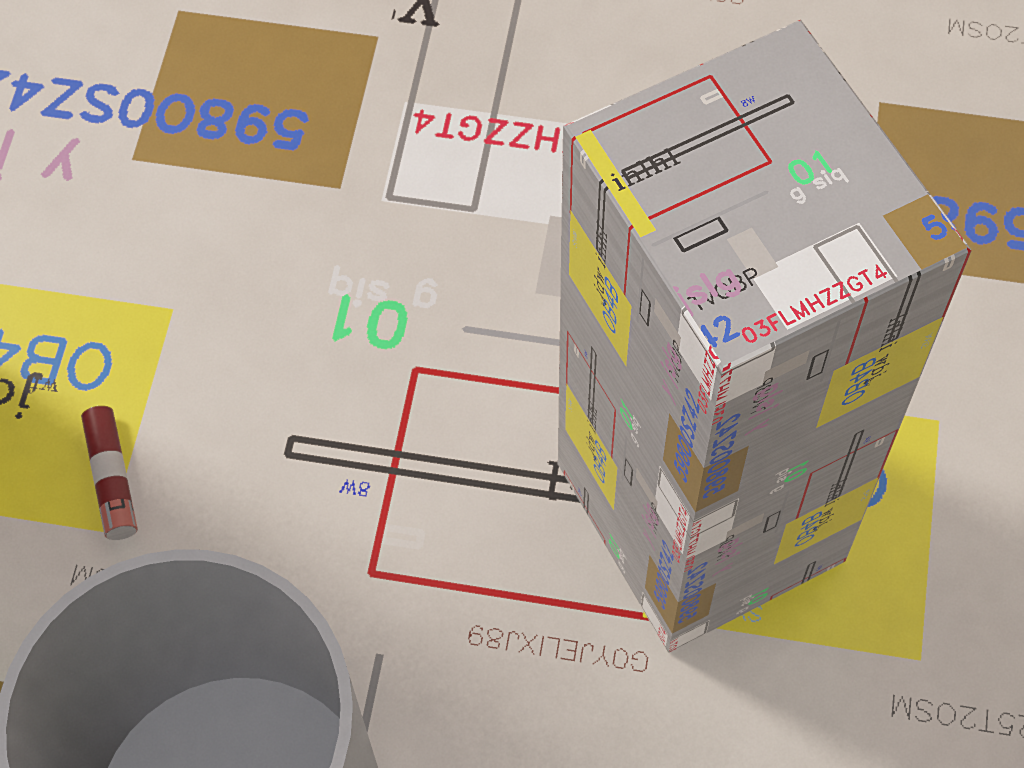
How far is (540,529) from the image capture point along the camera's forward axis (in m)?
0.589

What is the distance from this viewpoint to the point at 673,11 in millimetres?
678

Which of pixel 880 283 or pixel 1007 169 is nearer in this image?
pixel 880 283

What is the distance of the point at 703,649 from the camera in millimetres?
570

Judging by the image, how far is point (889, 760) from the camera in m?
0.554

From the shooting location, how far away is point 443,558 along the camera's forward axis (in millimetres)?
585

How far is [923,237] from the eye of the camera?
1.345 ft

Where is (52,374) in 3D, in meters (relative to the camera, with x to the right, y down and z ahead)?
(-0.153, -0.003, 0.616)

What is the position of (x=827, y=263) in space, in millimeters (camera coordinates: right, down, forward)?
(70, -27, 407)

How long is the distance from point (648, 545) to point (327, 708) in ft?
0.367

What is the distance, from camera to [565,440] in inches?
22.49

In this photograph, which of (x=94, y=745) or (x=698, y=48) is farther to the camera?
(x=698, y=48)

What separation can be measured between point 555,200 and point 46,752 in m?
0.261

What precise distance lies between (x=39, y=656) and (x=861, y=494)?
23.0cm

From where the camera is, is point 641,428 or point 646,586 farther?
point 646,586

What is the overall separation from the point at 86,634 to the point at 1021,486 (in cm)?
29.6

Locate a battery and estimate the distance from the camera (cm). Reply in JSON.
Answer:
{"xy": [109, 473], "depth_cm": 58.8}

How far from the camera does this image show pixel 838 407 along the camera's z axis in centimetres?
45.4
